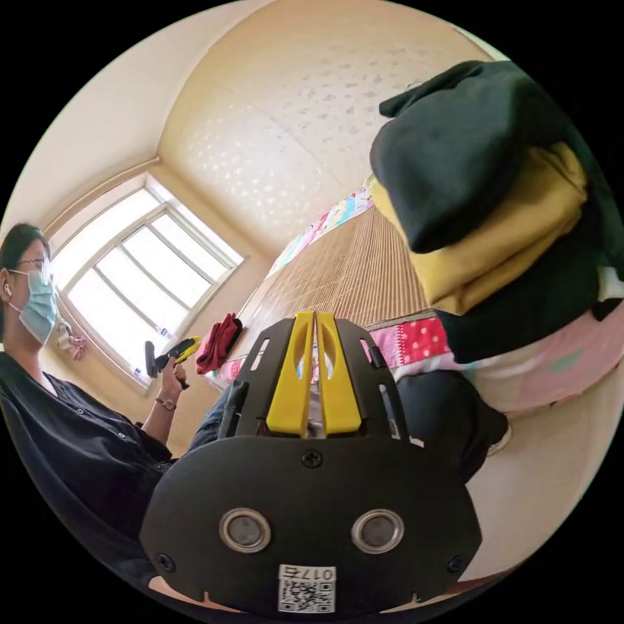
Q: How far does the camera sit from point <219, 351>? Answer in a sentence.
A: It's roughly 94 cm from the lens.
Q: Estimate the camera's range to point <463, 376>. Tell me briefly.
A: Approximately 20 cm.
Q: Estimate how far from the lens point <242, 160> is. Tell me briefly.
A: Close to 154 cm.
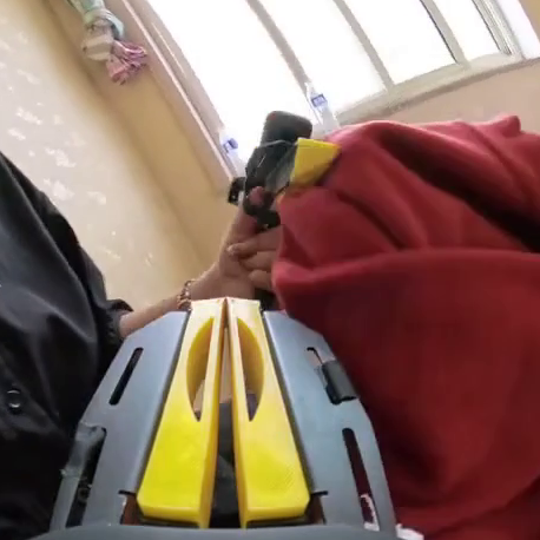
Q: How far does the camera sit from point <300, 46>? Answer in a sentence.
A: It's roughly 158 cm from the lens.
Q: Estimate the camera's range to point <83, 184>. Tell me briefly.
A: Approximately 105 cm.
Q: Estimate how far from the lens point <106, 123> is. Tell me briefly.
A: Close to 137 cm.
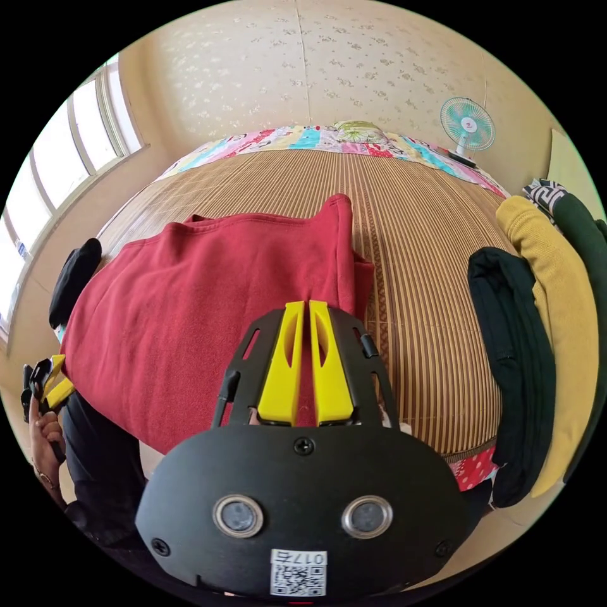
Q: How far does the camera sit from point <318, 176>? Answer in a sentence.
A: It's roughly 41 cm from the lens.
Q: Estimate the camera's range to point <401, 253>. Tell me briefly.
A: Approximately 25 cm.
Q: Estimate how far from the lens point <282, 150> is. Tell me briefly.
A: Close to 58 cm.
